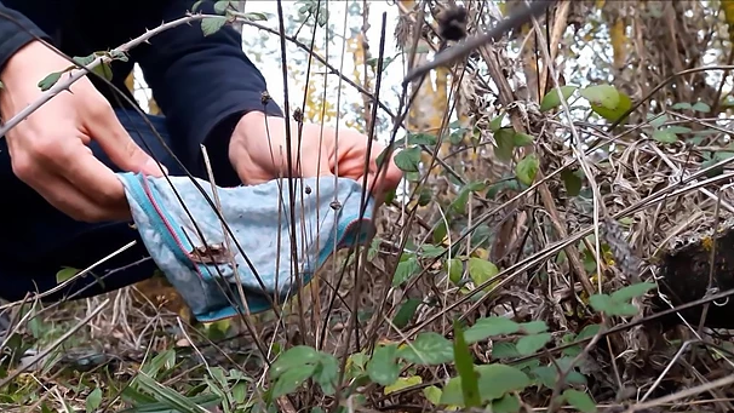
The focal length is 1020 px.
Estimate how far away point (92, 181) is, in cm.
90.8
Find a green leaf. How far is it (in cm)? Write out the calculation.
Location: (487, 384)
Opposite edges: (440, 399), (526, 374)
Apparent span = √((526 − 440)² + (399 − 374)²) = 90 px
Actual span ≈ 5.6 cm
Distance = focal length × actual span / apparent span = 1020 × 5.6 / 90 = 63.5 cm
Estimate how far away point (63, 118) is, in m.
0.916
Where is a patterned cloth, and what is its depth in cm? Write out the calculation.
Location: (244, 236)
Opposite edges: (144, 241), (374, 229)
Apparent span = √((374 − 144)² + (241 − 229)²) = 230 px
Actual span ≈ 20.7 cm
Distance = focal length × actual span / apparent span = 1020 × 20.7 / 230 = 91.8 cm
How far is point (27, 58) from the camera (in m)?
0.973
